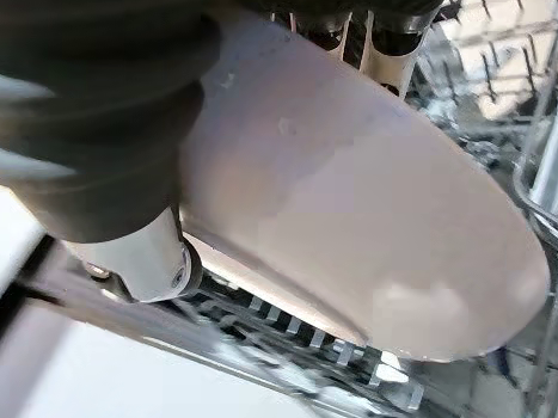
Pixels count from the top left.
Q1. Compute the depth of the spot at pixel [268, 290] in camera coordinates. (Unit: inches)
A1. 4.2 in

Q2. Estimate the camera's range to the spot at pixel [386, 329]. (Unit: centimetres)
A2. 9.7 cm

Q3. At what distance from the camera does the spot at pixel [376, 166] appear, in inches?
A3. 3.2 in

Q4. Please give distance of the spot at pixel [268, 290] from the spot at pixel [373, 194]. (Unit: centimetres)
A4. 4.3 cm

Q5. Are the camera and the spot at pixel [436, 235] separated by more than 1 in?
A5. yes

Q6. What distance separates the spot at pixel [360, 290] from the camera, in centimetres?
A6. 9.1 cm

